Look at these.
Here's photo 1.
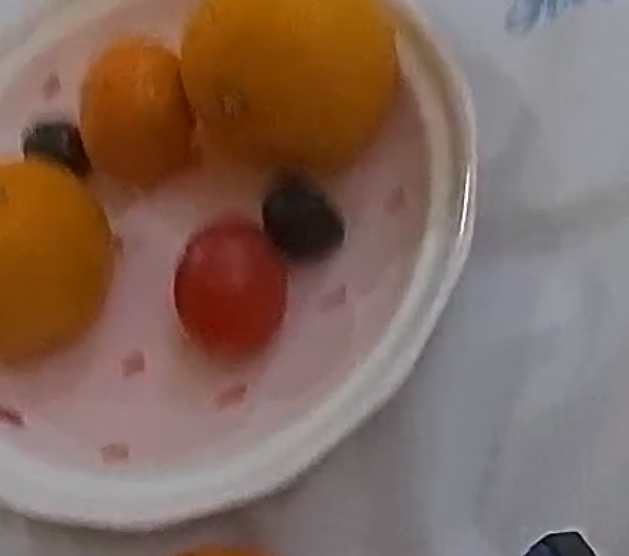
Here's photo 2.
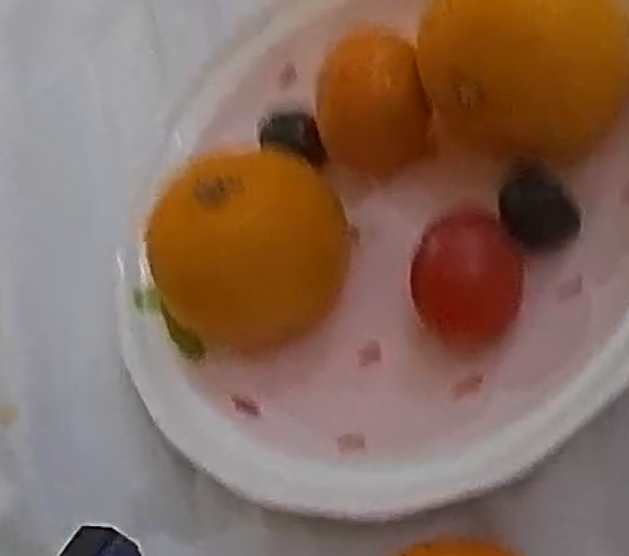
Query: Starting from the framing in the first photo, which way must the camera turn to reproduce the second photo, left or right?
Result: left
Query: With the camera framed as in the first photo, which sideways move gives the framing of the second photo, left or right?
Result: left
